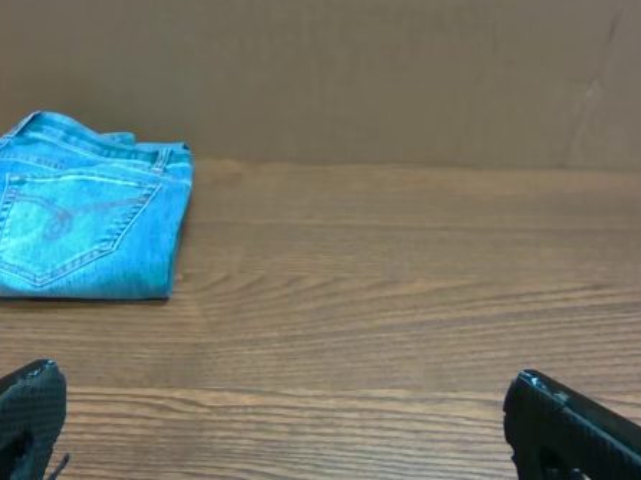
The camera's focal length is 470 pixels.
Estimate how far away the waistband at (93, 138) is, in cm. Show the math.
Actual size ≈ 19.4 cm
Edges: (22, 121), (189, 161)
Size in pixels = sqrt((189 - 22)^2 + (161 - 121)^2) = 172 px
Distance from the camera = focal length * actual size / size in pixels = 470 * 19.4 / 172 = 53.0 cm
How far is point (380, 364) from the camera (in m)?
0.321
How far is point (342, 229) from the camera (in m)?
0.477
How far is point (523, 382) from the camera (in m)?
0.090
